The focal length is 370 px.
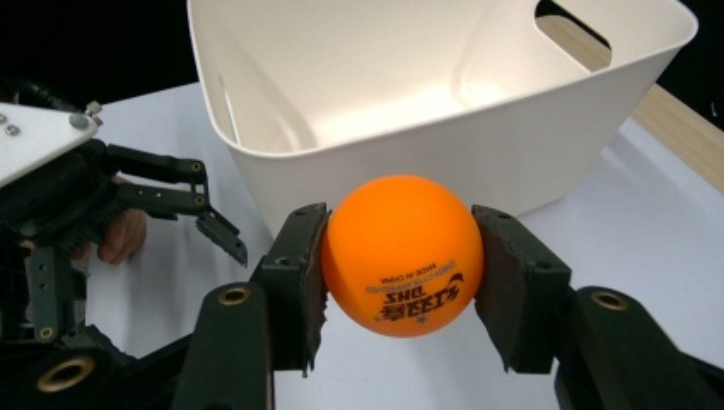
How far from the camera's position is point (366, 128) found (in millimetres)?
360

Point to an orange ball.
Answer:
(403, 257)

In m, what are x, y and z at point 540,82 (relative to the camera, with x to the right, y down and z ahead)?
(0.149, -0.102, 0.308)

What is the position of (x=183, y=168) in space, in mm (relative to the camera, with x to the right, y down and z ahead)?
(-109, -22, 228)

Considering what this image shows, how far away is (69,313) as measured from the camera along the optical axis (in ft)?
0.638

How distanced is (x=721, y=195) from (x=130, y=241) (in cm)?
47.3

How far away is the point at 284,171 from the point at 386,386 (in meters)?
0.159

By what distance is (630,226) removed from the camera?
0.971 ft

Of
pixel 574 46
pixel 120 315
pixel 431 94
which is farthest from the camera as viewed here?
pixel 574 46

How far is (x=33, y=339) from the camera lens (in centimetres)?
18.6

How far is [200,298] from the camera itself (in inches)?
10.74

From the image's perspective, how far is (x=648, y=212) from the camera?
0.992 ft

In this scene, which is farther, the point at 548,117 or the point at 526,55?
the point at 526,55

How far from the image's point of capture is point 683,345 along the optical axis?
24.2 centimetres

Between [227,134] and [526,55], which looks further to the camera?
[526,55]

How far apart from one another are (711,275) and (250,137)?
355 mm

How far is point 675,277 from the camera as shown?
27.0 centimetres

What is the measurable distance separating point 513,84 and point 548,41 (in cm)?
5.0
